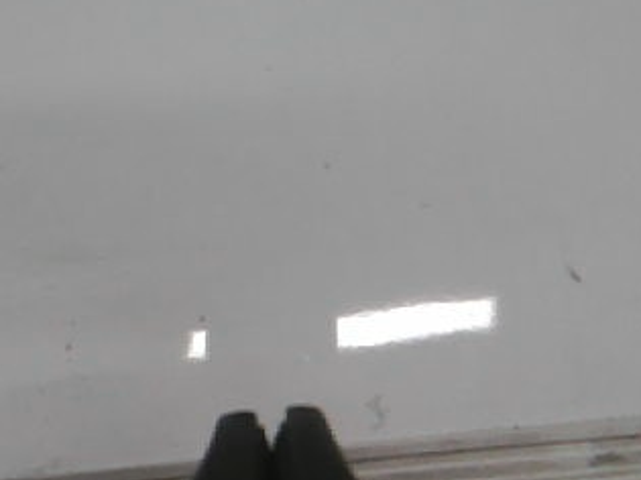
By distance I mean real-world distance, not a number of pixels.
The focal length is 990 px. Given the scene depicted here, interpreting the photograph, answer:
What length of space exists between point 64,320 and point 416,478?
0.065m

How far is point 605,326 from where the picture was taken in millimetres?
173

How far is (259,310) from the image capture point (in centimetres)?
17.0

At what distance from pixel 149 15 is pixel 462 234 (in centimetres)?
6.6

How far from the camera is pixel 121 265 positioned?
0.169 m

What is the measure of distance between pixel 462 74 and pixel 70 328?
0.080 m

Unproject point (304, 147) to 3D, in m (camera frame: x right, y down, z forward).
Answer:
(-0.003, -0.016, 0.171)

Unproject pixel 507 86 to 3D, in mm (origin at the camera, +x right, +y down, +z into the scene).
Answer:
(32, -27, 173)

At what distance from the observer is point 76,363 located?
0.168m

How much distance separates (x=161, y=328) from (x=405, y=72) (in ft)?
0.200

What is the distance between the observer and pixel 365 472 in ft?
0.544

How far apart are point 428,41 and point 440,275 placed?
41 mm

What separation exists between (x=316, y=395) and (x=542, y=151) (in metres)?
0.057

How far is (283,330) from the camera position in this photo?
170 millimetres

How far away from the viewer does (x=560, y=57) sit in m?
0.174

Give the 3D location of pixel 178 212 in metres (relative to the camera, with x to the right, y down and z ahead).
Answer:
(-0.024, -0.005, 0.170)

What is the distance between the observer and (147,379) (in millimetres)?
169

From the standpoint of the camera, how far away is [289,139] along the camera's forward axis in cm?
17.1
